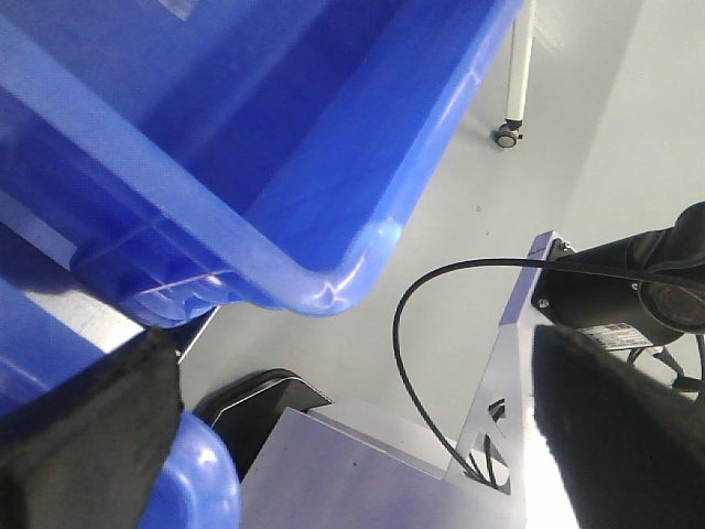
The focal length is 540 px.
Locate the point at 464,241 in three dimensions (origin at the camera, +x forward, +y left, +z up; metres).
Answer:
(1.526, -0.313, -0.005)

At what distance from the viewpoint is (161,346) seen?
9.6cm

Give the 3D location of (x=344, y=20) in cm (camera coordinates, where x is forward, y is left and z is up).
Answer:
(43.1, 0.7, 17.4)

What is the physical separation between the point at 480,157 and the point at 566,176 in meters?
0.38

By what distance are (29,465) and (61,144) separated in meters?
0.14

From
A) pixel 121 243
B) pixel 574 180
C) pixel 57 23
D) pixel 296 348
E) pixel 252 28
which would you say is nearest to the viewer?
pixel 121 243

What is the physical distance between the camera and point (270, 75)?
1.249 feet

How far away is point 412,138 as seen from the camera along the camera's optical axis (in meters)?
0.23

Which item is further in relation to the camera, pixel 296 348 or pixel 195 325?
pixel 296 348

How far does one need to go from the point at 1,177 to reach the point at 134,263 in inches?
3.30

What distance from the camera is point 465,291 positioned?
147.5cm

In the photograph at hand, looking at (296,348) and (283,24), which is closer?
(283,24)

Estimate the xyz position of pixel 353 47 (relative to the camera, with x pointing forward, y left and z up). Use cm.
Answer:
(43.0, 0.0, 15.2)

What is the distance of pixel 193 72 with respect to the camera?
0.35 metres

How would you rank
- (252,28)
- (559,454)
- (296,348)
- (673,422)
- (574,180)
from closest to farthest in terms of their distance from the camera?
(673,422) < (559,454) < (252,28) < (296,348) < (574,180)

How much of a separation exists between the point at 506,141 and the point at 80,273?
5.108 ft

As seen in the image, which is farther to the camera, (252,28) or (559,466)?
(252,28)

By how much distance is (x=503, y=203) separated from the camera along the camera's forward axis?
1.65 m

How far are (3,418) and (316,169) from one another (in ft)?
0.81

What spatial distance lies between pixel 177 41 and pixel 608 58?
2.19 metres

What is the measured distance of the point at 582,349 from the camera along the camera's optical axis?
0.318 feet

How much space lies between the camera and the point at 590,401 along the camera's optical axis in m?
0.09

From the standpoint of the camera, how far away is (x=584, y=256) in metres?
0.49
